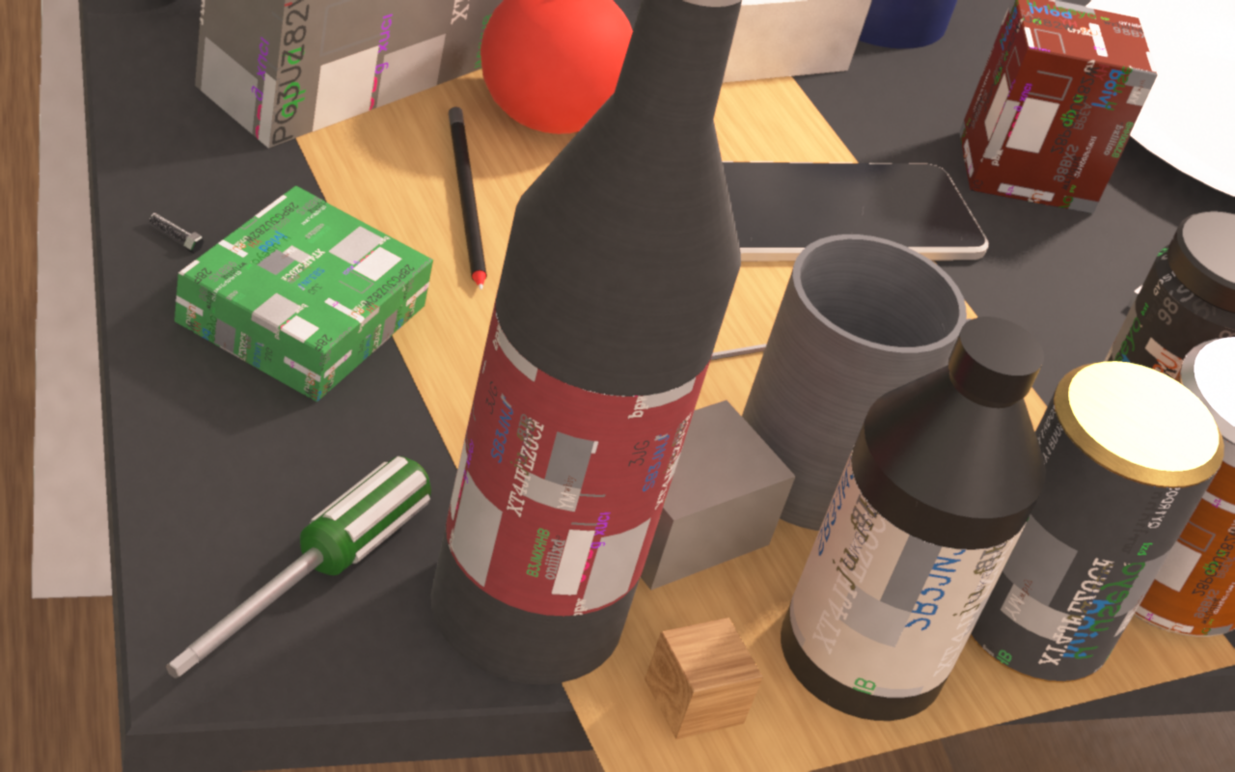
<question>For this image, determine the depth of the block seen at (702, 677). (Unit: centimeters)</question>
<answer>71.9 cm</answer>
<question>Can you tell how far the box seen at (303, 291) is from the camera (centimeters)?</question>
<answer>82.9 cm</answer>
<question>Point (86, 303) or the can seen at (1099, 518), farther from camera?</question>
<answer>point (86, 303)</answer>
<question>Work out how far the block seen at (702, 677) is from the can seen at (1099, 518). (Unit: centimeters)</question>
<answer>15.8 cm</answer>
